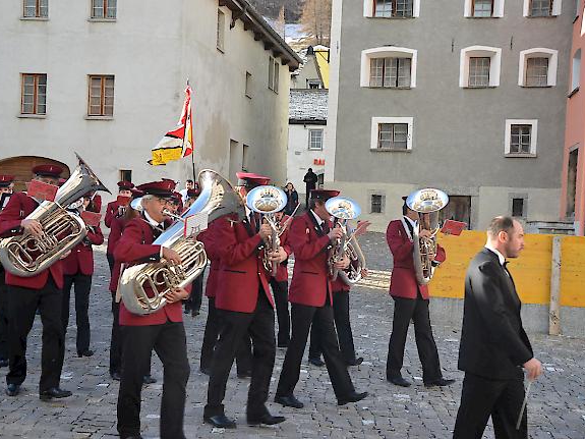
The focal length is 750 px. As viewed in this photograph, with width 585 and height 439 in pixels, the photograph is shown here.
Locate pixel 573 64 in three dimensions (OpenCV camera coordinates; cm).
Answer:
(980, -540, 2608)

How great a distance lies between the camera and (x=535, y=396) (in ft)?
26.3

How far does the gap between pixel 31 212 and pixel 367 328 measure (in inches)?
240

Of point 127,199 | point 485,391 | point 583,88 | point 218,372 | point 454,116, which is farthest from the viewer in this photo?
point 454,116

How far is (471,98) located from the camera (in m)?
28.6

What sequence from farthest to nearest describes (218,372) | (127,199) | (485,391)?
1. (127,199)
2. (218,372)
3. (485,391)

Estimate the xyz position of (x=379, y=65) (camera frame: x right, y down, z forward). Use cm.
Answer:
(346, -608, 2965)

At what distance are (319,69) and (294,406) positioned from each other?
54787 millimetres

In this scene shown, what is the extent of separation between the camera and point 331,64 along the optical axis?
97.1ft

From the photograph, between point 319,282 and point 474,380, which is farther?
point 319,282

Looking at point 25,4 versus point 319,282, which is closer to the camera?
point 319,282

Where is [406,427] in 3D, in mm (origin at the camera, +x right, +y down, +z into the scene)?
(1023, 1862, 6723)

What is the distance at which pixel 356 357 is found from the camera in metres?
9.48

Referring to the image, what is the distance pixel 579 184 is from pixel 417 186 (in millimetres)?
7684

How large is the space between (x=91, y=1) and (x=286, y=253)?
2023 centimetres

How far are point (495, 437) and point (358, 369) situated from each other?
12.7ft

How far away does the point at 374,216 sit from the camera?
29995 mm

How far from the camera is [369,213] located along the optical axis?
1180 inches

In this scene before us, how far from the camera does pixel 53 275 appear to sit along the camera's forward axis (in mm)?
7156

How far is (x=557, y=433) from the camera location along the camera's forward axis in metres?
6.75

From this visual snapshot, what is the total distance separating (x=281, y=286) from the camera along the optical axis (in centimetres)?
957

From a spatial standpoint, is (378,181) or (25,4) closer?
(25,4)

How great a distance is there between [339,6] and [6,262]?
80.9 ft
